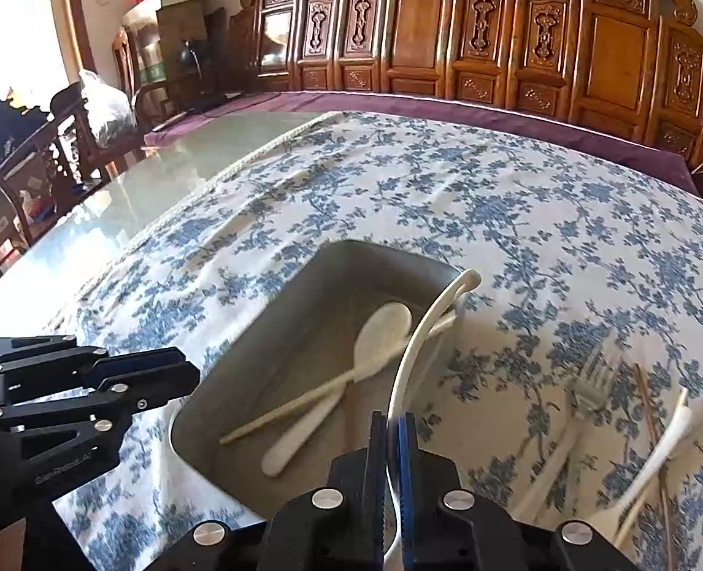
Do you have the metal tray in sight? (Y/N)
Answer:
Y
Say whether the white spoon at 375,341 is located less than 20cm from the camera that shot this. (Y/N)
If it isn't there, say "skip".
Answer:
N
